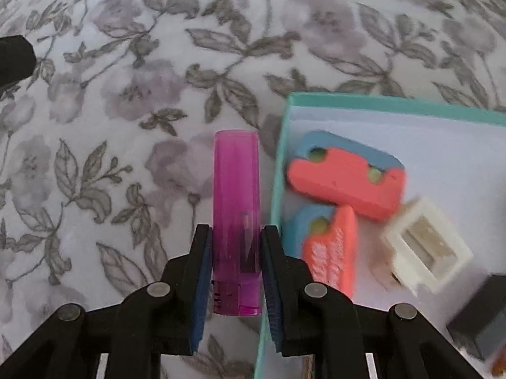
The horizontal direction the translucent magenta lighter must move in the image to reach the teal-rimmed white box @ 421,105 is right.
The cream block @ 426,245 sits, compared with the translucent magenta lighter, to the right in the photo.
Vertical direction in the photo, the teal-rimmed white box @ 421,105 to the cream block @ 426,245: down.
